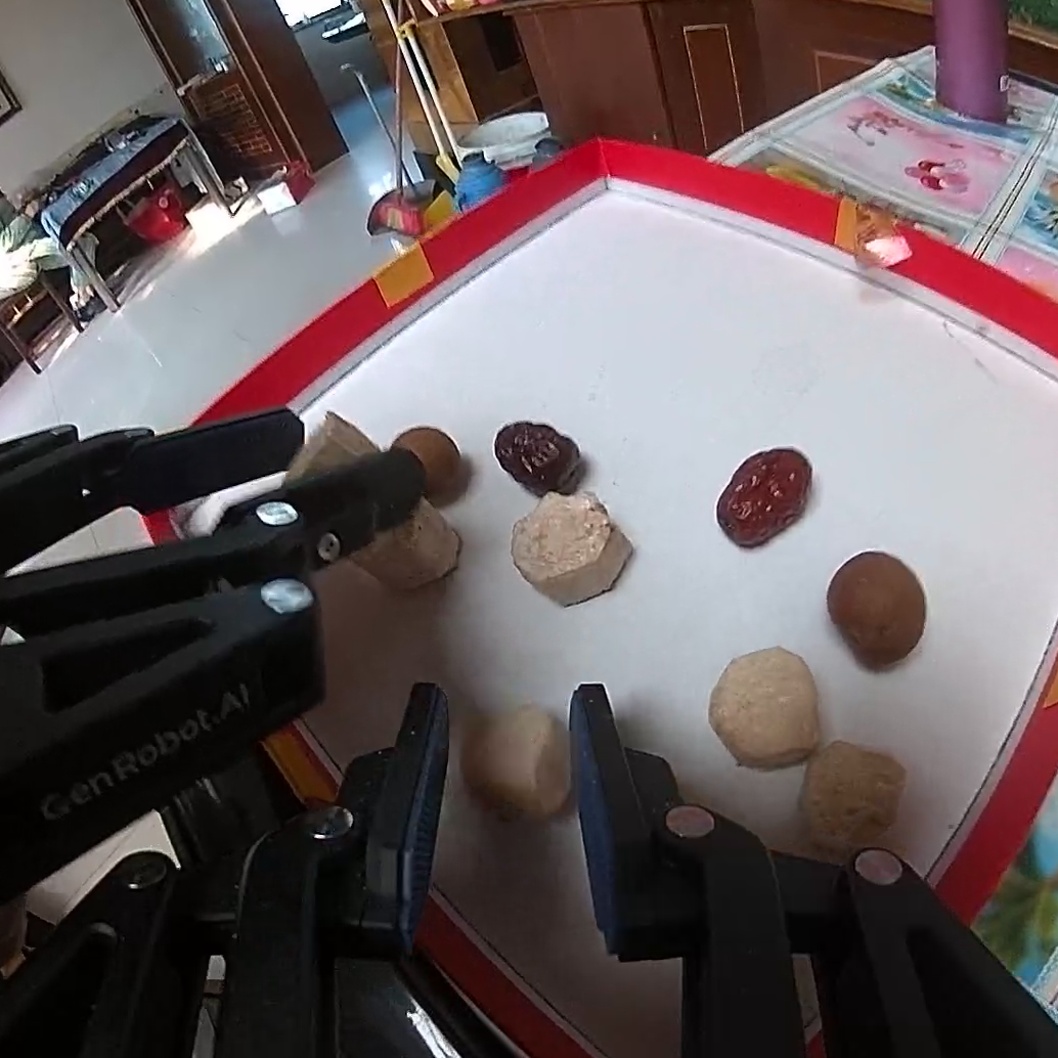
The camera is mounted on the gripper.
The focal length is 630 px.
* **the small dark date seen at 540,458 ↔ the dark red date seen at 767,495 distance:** 62 mm
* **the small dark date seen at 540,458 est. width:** 26 mm
